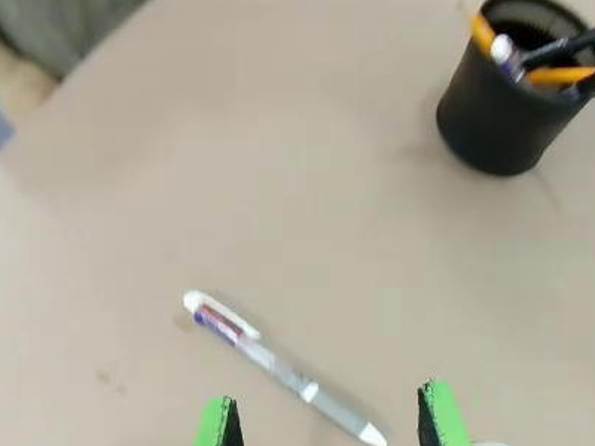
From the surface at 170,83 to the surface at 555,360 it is 314 mm.
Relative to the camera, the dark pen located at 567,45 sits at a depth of 273 mm.
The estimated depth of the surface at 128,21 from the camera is 382 mm.
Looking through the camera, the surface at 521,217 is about 332 mm away.
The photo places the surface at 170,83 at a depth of 361 mm.
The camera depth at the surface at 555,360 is 301 mm.
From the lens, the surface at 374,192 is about 336 mm away.
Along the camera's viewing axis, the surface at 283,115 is 353 mm out.
